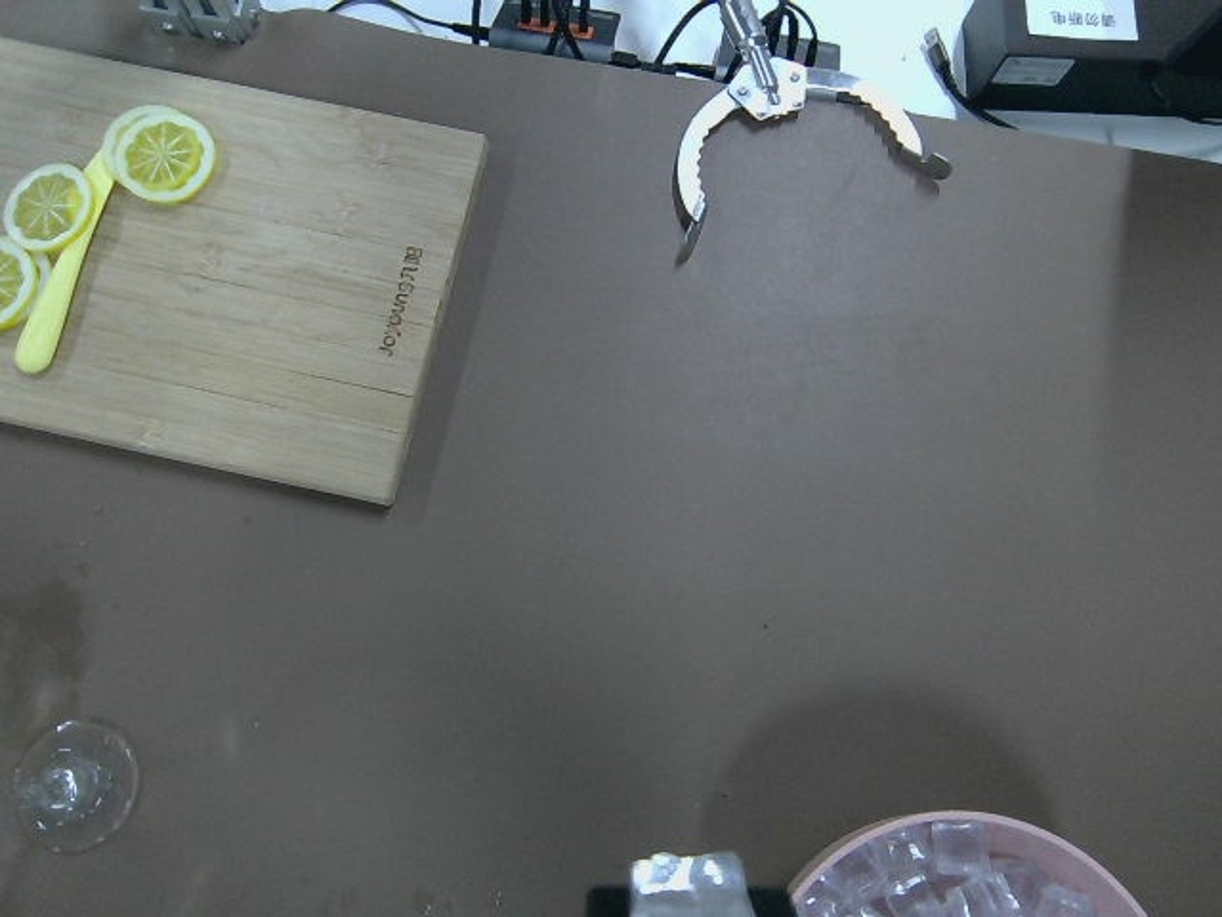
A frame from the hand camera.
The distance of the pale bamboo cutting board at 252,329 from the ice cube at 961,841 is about 47.2 cm.
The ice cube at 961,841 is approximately 2.5 cm in width.
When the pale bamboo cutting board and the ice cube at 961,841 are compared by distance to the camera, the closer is the ice cube.
